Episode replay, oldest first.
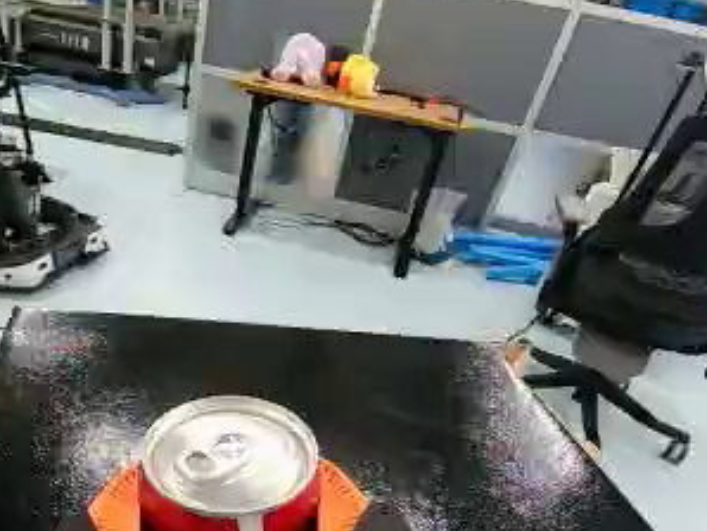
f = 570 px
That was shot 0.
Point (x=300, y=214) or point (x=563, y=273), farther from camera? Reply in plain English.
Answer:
From the camera's viewpoint, the farther of point (x=300, y=214) and point (x=563, y=273) is point (x=300, y=214).
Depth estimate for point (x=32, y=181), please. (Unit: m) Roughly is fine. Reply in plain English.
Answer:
The estimated depth of point (x=32, y=181) from the camera is 2.0 m.
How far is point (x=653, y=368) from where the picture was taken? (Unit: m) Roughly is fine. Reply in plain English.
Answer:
From where the picture was taken, point (x=653, y=368) is about 2.6 m away.
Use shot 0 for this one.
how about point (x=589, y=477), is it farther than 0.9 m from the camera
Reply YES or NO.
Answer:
NO
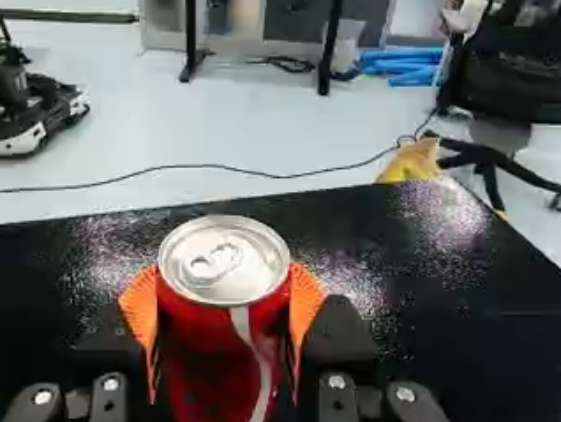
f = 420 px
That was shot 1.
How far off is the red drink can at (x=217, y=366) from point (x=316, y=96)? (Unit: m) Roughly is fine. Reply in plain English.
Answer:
Taking depth into account, point (x=316, y=96) and the red drink can at (x=217, y=366) are 2.6 m apart.
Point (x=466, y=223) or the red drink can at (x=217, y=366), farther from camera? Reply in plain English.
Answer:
Comparing the red drink can at (x=217, y=366) and point (x=466, y=223), the more distant object is point (x=466, y=223).
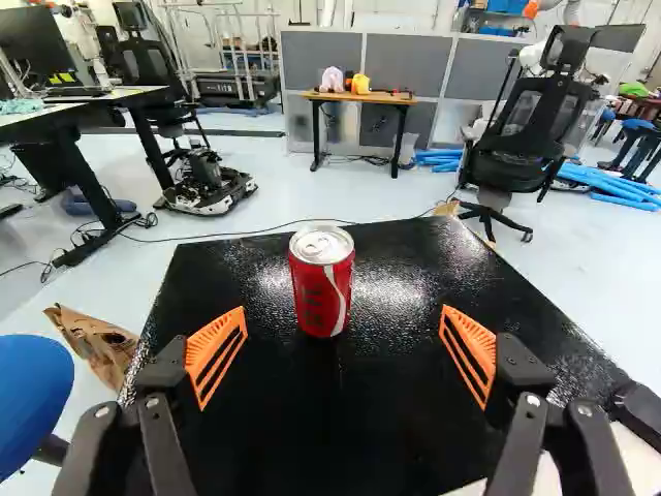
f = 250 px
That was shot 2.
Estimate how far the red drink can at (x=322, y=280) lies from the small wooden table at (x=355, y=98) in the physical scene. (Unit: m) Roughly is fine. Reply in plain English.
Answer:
Measured point to point, the small wooden table at (x=355, y=98) and the red drink can at (x=322, y=280) are 2.4 m apart.
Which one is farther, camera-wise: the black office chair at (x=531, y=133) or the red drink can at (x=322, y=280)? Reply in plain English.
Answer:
From the camera's viewpoint, the farther of the black office chair at (x=531, y=133) and the red drink can at (x=322, y=280) is the black office chair.
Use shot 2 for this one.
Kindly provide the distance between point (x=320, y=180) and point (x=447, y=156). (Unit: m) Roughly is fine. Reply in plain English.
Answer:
The vector from point (x=320, y=180) to point (x=447, y=156) has a length of 1.4 m.
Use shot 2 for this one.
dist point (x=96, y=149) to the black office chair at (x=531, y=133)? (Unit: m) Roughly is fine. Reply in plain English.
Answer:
The real-world distance between point (x=96, y=149) and the black office chair at (x=531, y=133) is approximately 4.5 m.
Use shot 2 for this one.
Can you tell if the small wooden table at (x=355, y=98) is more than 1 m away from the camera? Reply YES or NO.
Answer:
YES
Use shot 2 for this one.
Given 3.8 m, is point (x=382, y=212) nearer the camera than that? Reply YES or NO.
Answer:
YES
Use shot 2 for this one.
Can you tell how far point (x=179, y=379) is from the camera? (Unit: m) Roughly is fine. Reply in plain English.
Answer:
As far as I can tell, point (x=179, y=379) is 0.1 m from the camera.
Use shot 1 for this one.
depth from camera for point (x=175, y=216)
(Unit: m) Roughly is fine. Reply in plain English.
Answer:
Point (x=175, y=216) is at a depth of 0.4 m.
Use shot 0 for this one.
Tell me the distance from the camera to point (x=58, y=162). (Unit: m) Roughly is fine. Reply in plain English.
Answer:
Point (x=58, y=162) is at a depth of 3.3 m.
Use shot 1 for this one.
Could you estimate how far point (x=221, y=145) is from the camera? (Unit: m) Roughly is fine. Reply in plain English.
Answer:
The distance between the lens and point (x=221, y=145) is 2.0 m.
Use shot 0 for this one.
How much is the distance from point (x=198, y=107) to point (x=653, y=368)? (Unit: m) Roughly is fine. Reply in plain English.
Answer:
Point (x=198, y=107) and point (x=653, y=368) are 2.6 m apart.
